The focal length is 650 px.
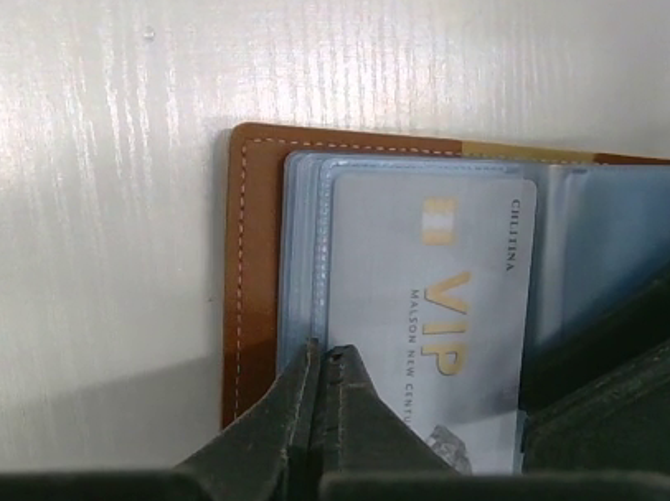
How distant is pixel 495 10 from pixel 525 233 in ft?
0.197

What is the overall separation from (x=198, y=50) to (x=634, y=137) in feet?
0.428

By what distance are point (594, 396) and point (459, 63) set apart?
0.090 meters

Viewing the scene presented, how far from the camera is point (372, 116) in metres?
0.160

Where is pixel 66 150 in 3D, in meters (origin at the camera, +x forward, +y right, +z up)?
(0.135, -0.055, 0.020)

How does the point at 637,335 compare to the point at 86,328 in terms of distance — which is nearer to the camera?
the point at 86,328

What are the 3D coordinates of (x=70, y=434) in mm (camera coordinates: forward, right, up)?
(140, -57, -40)

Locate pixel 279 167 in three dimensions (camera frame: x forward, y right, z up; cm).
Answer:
(14.5, -1.2, 1.8)

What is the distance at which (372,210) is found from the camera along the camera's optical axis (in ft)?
0.479

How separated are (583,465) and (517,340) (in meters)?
0.037

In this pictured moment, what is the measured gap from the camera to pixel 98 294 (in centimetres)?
14.0

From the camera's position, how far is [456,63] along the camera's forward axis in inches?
6.61

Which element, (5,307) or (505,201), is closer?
(5,307)

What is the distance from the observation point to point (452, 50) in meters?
0.167

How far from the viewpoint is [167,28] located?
0.141 meters

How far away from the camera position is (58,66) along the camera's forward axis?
0.134 metres

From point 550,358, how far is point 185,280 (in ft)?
0.310

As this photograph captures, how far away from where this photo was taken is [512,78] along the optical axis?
0.175 metres

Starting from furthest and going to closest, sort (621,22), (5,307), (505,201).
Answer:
(621,22)
(505,201)
(5,307)

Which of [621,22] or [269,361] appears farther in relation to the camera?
[621,22]

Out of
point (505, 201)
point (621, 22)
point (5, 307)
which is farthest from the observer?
point (621, 22)

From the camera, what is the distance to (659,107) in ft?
0.643
